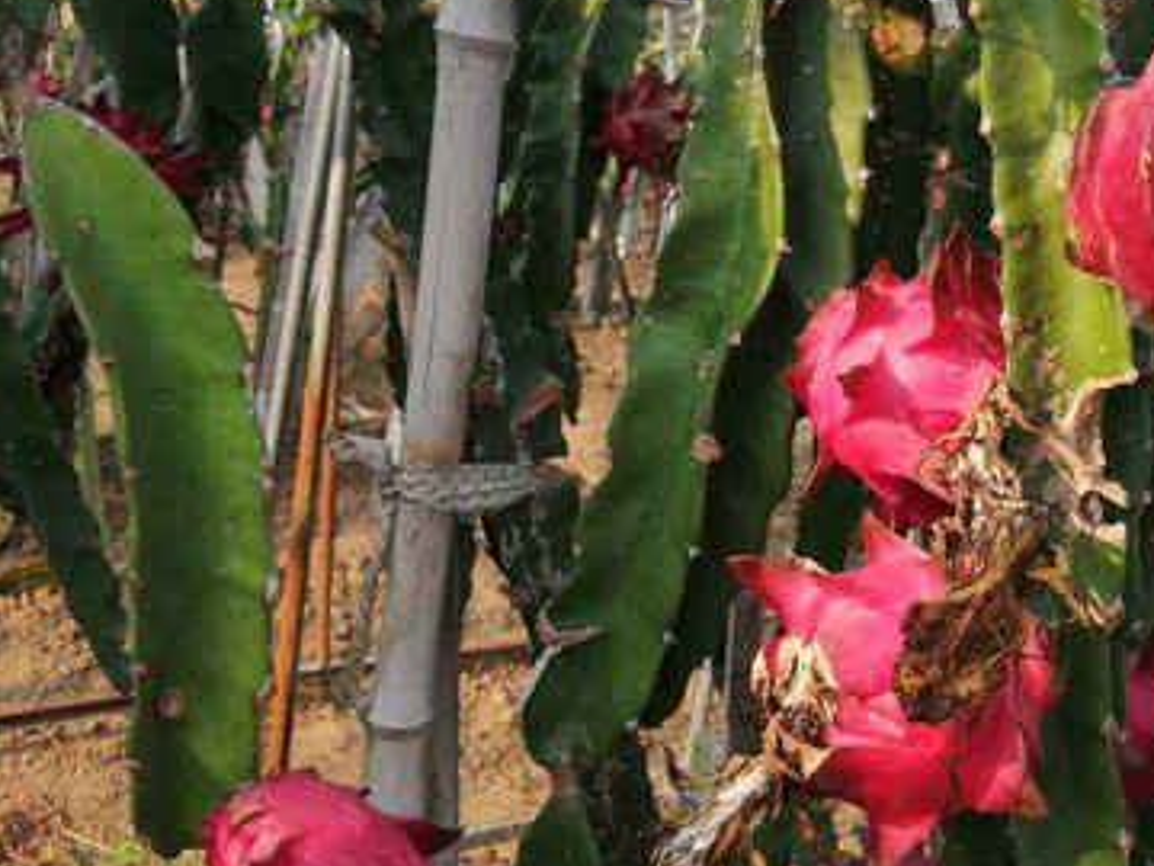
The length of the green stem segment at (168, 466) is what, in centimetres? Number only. 28.2
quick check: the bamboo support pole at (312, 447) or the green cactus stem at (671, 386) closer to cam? green cactus stem
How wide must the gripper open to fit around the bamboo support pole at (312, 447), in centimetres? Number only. 2.0
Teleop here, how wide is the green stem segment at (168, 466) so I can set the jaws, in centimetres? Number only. 5.1
